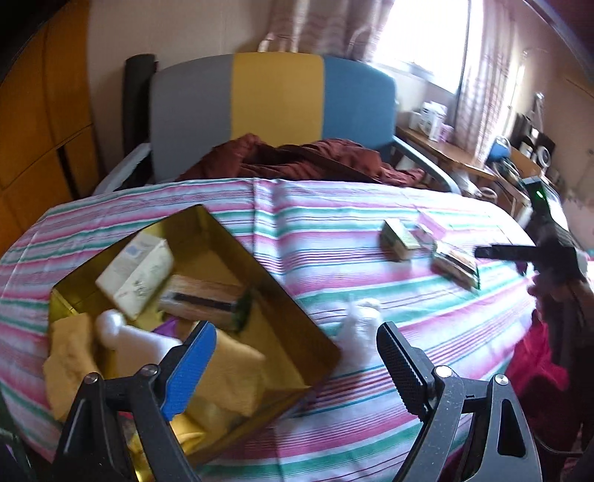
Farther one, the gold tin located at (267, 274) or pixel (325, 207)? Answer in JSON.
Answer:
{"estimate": "pixel (325, 207)"}
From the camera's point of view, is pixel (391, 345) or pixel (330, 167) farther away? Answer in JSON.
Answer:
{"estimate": "pixel (330, 167)"}
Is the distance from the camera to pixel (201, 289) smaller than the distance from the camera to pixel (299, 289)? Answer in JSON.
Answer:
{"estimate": true}
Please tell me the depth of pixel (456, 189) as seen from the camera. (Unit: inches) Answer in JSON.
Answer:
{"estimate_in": 25.7}
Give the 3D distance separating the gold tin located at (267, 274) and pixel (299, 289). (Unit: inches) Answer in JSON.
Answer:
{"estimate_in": 2.7}
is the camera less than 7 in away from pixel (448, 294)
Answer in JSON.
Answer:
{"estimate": false}
